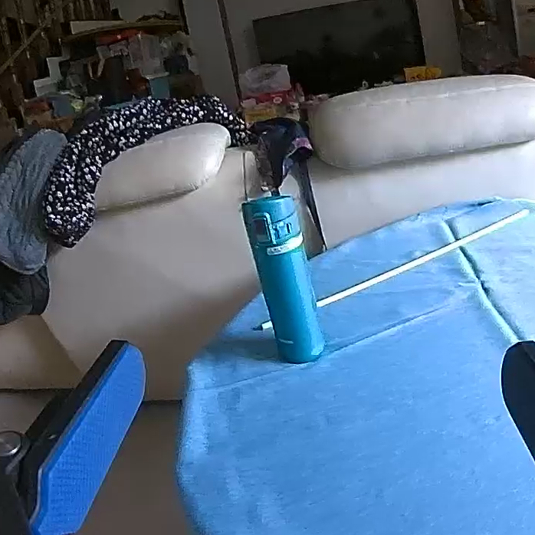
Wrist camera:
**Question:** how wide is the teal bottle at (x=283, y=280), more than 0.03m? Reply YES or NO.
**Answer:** YES.

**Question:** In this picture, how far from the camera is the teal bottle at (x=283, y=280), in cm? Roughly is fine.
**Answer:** 57cm.

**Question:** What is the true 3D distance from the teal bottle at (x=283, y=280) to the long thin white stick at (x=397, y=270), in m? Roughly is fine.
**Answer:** 0.28m.

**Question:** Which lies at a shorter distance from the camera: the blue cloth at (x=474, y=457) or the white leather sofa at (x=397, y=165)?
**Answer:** The blue cloth.

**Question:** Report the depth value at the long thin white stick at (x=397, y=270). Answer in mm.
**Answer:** 784mm.

